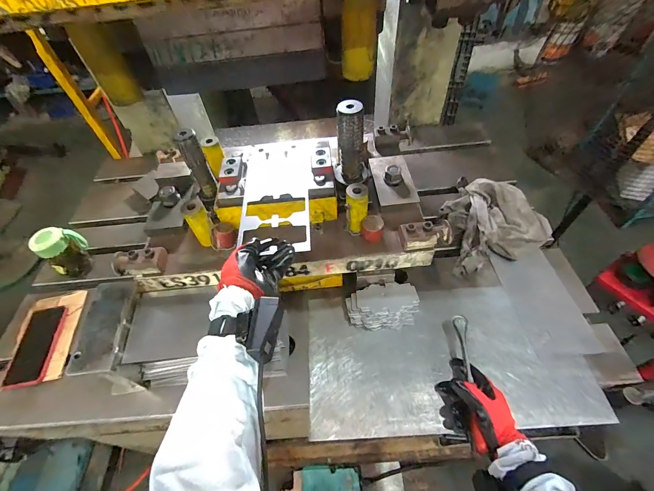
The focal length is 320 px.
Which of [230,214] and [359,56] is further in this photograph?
[230,214]

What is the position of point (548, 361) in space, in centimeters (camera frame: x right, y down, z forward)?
(40.3, 21.0, 58.8)

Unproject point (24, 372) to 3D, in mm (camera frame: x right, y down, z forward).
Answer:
(-613, 256, 642)

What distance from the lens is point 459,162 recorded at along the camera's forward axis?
93.3cm

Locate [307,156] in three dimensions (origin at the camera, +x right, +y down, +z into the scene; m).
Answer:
(-0.041, -0.182, 0.642)

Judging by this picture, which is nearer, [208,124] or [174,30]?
[174,30]

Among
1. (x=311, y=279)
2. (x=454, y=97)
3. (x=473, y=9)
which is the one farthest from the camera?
(x=454, y=97)

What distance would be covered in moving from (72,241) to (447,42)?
1084mm

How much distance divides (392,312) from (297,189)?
0.300 meters

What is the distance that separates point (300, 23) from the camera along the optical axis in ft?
1.239

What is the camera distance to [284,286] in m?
0.671

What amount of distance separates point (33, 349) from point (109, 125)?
0.834 m

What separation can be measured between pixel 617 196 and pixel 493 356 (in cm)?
218.9

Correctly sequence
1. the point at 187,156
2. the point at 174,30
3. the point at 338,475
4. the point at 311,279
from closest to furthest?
the point at 174,30
the point at 187,156
the point at 311,279
the point at 338,475

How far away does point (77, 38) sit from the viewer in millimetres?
341

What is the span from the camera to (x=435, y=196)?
88.6cm

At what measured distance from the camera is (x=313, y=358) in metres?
0.622

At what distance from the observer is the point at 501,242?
71.8 centimetres

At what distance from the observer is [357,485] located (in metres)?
1.097

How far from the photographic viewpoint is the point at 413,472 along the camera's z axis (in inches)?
46.41

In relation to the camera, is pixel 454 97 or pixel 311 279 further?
pixel 454 97

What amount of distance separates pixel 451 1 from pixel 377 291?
0.470m

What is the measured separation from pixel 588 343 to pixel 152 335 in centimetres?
80.6
